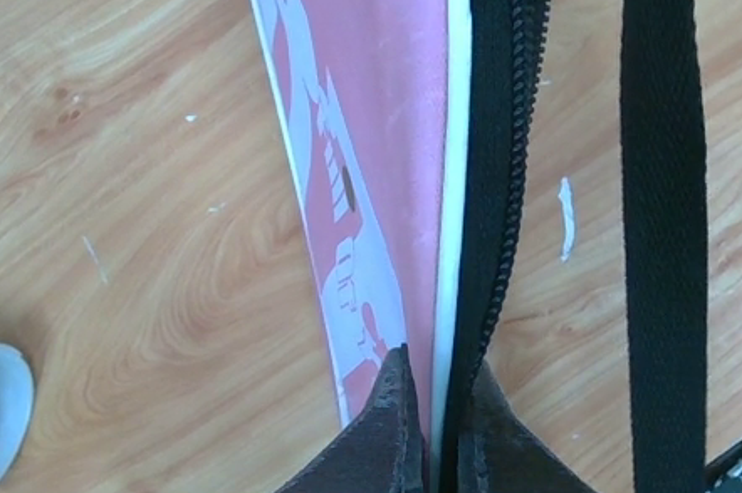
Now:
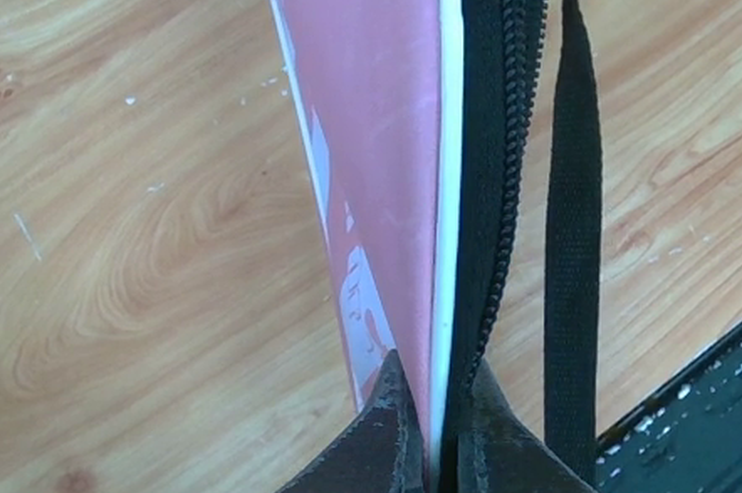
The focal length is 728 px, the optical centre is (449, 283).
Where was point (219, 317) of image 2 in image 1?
[279, 343]
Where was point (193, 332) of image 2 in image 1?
[254, 358]
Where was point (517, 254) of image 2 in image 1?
[597, 276]
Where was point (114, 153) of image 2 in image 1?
[176, 173]
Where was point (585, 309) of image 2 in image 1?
[672, 338]
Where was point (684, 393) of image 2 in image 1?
out of view
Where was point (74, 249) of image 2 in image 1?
[139, 271]
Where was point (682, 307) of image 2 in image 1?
out of view
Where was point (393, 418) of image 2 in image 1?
on the gripper
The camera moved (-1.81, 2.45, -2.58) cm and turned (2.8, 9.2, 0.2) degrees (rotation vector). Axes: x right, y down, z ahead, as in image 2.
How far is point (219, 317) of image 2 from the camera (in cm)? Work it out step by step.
In image 1: (279, 343)
Lens distortion: small
With the camera's turn undone = (279, 343) rotated by (-2.8, -9.2, -0.2) degrees = (149, 384)
Shift in x = 149 - 219 = -70 px
Pixels from centre = 149 - 449 = -300 px
Depth = (focal length * move right - pixels from centre * move ahead) / shift = (728 * (-1.81) - (-300) * (-2.58)) / (-70) = (-1317.68 - 774) / (-70) = -2091.68 / (-70) = 29.9 cm
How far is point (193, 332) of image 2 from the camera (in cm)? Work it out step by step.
In image 1: (254, 358)
Lens distortion: small
With the camera's turn undone = (254, 358) rotated by (-2.8, -9.2, -0.2) degrees = (120, 401)
Shift in x = 120 - 193 = -73 px
Pixels from centre = 120 - 449 = -329 px
Depth = (focal length * move right - pixels from centre * move ahead) / shift = (728 * (-1.81) - (-329) * (-2.58)) / (-73) = (-1317.68 - 848.82) / (-73) = -2166.5 / (-73) = 29.7 cm
